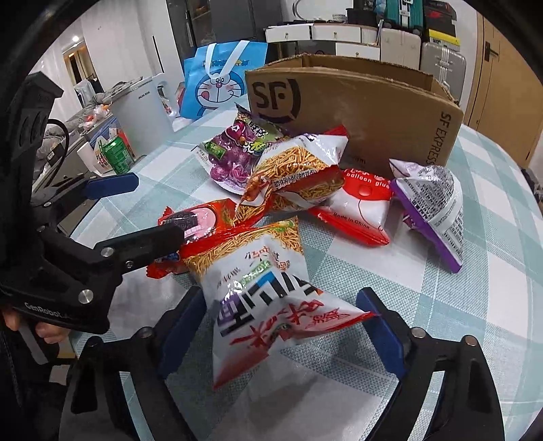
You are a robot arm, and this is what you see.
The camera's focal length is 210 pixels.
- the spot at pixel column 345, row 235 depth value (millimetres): 186
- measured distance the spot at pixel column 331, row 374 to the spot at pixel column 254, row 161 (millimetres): 214
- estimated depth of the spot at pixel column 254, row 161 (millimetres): 220
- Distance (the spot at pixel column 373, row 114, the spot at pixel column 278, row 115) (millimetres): 112
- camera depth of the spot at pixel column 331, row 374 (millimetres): 117
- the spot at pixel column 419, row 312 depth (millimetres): 133
